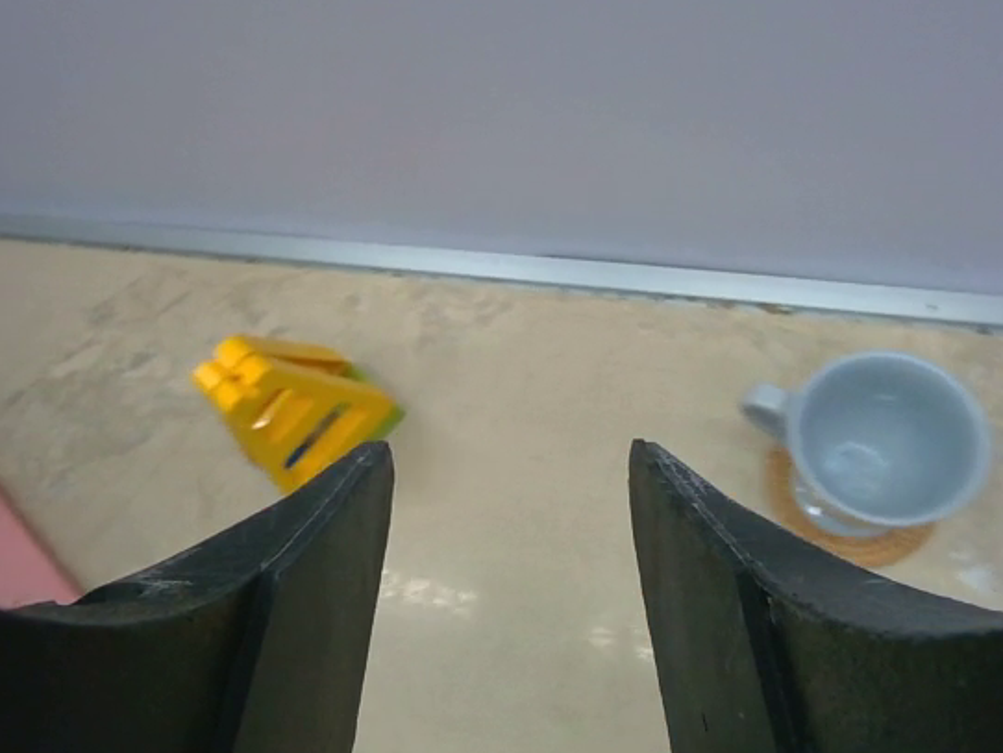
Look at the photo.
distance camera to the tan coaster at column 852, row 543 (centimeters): 41.7
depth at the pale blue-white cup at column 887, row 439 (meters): 0.394
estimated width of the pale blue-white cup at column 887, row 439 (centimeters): 9.0
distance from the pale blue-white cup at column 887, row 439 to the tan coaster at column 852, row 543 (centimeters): 6.6
